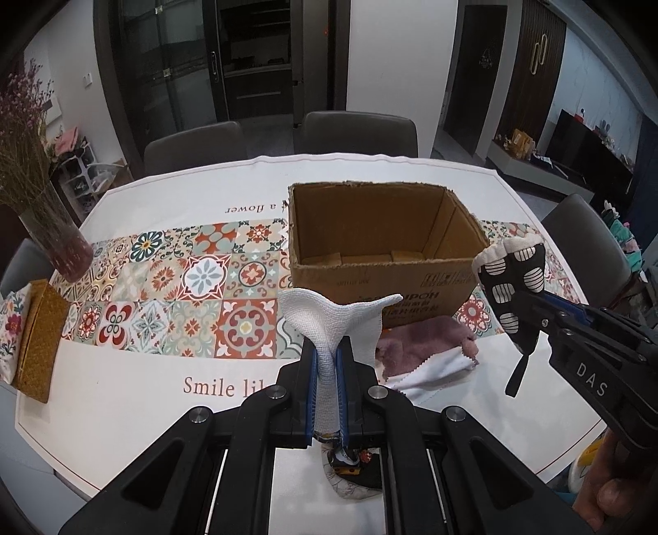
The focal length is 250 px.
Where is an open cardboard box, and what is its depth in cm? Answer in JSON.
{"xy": [383, 247], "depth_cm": 42.8}
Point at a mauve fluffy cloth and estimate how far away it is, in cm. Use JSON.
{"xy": [428, 340], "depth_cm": 33.0}
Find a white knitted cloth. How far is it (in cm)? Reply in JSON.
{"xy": [335, 325], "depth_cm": 11.1}
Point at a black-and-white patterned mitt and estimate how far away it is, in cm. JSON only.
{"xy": [512, 272], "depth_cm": 13.7}
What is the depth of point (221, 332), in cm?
35.7
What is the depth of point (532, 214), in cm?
56.7
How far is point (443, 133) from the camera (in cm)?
286.6
